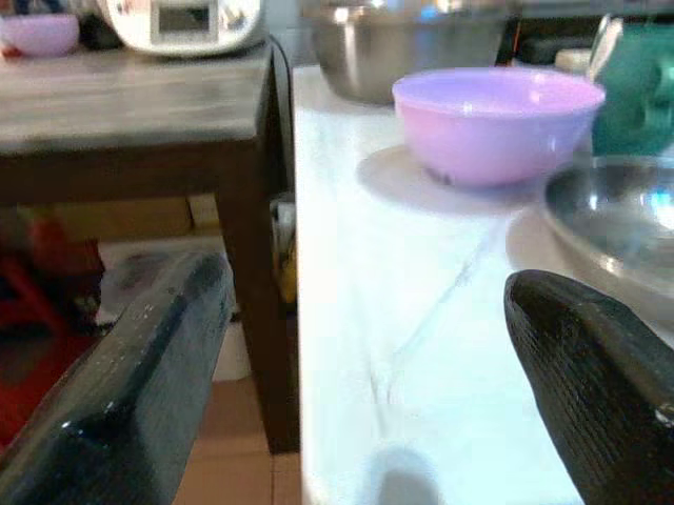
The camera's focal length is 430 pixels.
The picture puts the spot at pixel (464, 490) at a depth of 13.3 cm.
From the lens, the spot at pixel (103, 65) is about 76.2 cm away.
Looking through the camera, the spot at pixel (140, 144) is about 46.2 cm away.
